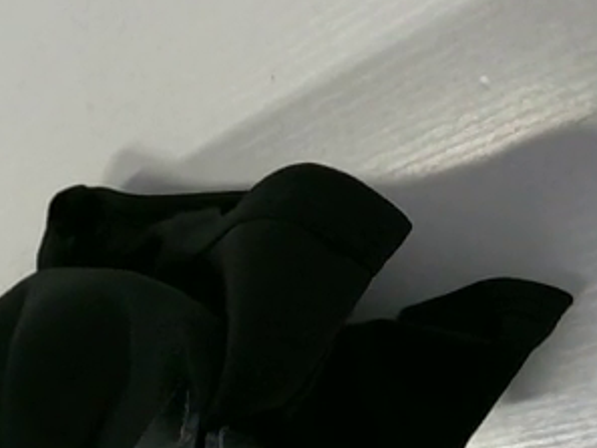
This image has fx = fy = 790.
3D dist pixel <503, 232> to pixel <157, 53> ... 14 centimeters
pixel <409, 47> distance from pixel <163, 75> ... 9 centimeters
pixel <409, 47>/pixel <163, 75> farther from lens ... Pixel <163, 75>
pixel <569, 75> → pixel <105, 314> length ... 13 centimeters
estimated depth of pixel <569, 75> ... 21 centimeters
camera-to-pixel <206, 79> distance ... 27 centimeters
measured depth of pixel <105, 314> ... 19 centimeters
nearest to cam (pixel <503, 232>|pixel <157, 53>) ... Pixel <503, 232>
